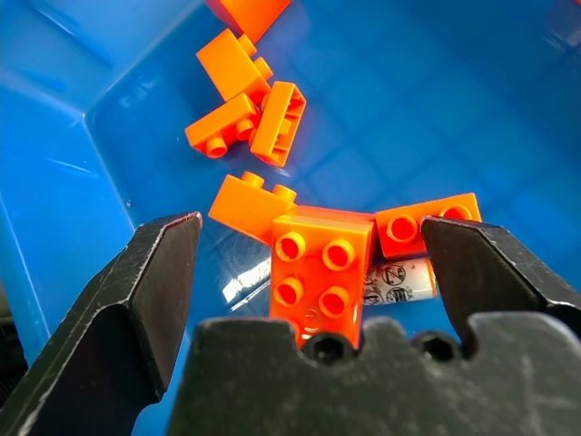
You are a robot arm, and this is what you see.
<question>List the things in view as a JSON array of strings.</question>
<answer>["orange toy bricks", "battery", "blue plastic bin", "dark gripper"]</answer>
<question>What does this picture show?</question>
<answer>A dark gripper is positioned over orange toy bricks and a battery in a blue plastic bin.</answer>
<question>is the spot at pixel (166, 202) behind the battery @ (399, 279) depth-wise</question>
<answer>yep</answer>
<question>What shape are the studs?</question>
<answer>Short, round cylinders</answer>
